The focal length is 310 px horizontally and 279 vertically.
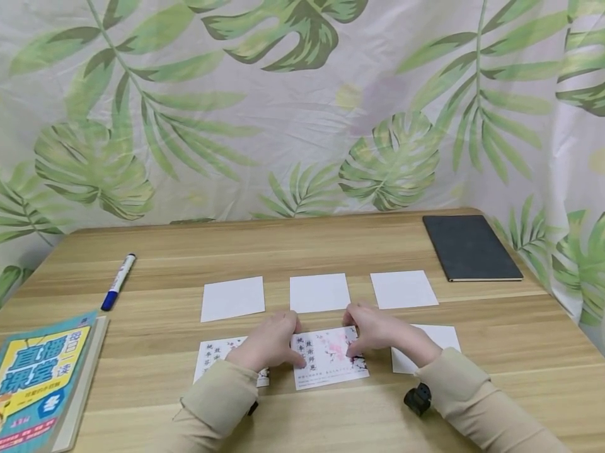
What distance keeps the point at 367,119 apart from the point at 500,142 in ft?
0.959

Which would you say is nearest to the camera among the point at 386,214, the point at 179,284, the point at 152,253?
the point at 179,284

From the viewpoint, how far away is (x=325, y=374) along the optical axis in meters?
0.454

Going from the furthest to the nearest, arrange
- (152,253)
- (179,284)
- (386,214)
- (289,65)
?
(386,214), (152,253), (179,284), (289,65)

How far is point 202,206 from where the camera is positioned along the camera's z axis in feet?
2.444

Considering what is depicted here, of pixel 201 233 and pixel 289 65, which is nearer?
pixel 289 65

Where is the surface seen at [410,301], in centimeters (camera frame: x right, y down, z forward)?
(19.7, 15.3, 54.2)

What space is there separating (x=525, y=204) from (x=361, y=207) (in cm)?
35.7

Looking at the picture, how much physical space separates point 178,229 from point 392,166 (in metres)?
0.526

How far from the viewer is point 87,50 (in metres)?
0.518

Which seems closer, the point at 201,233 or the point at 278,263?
the point at 278,263

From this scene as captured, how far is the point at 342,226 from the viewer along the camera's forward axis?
2.382ft

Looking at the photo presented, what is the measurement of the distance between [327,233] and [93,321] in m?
0.457

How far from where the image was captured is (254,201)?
2.421 feet

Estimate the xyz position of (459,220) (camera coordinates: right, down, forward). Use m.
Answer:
(0.384, -0.016, 0.715)

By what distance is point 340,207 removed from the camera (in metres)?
0.744

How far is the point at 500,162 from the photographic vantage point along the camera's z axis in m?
0.645

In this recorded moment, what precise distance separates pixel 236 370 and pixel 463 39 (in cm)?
67.8

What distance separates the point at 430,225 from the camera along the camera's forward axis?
0.710m

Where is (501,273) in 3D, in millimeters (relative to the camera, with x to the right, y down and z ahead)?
(395, 104, 574)

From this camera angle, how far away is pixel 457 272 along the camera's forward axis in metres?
0.583

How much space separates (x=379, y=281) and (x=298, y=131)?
0.373 m

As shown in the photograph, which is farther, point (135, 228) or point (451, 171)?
point (135, 228)
